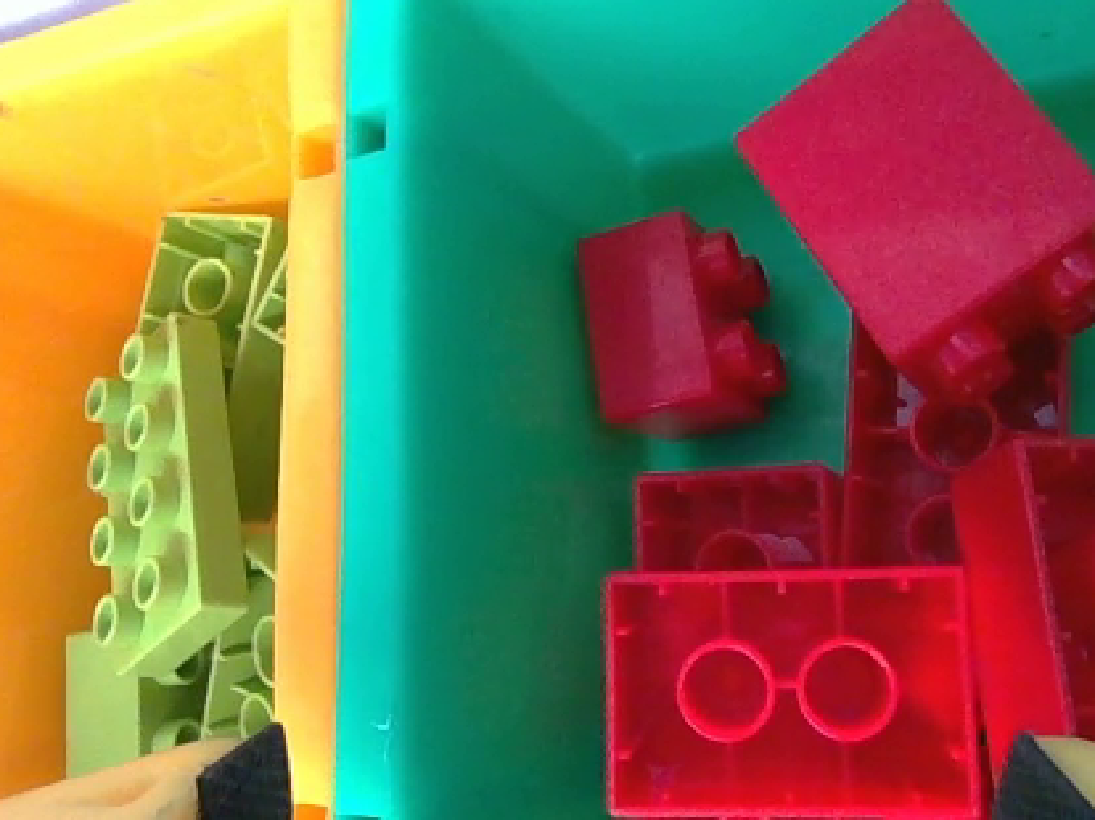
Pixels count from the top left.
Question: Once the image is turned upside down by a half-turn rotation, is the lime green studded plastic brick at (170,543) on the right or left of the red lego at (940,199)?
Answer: right

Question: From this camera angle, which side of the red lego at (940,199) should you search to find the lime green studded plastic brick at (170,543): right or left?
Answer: left

